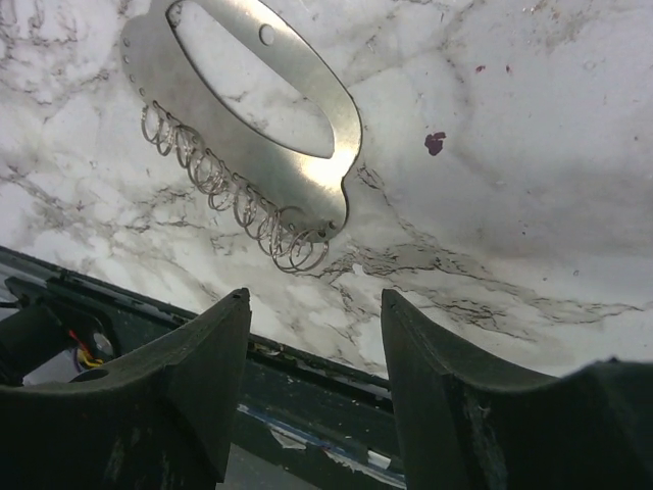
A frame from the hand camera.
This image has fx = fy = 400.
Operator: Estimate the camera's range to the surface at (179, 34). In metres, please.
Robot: Approx. 0.191 m
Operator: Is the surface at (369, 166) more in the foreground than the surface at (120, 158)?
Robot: Yes
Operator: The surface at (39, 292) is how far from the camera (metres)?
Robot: Approx. 0.446 m
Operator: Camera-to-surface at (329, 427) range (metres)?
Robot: Approx. 0.292 m
